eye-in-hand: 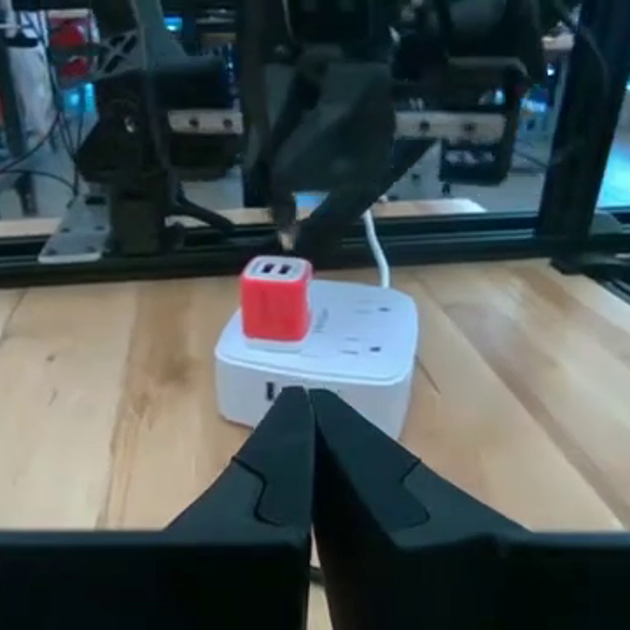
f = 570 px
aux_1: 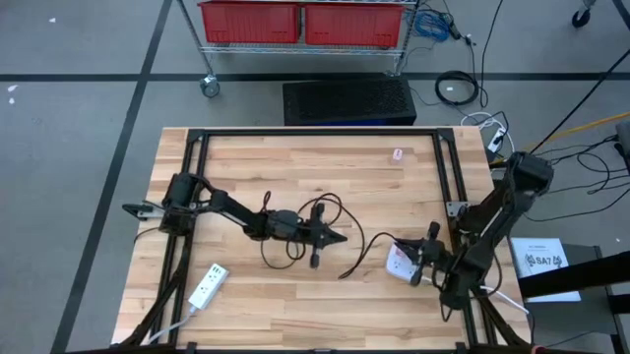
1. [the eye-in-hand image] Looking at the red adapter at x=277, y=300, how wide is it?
Approximately 0.03m
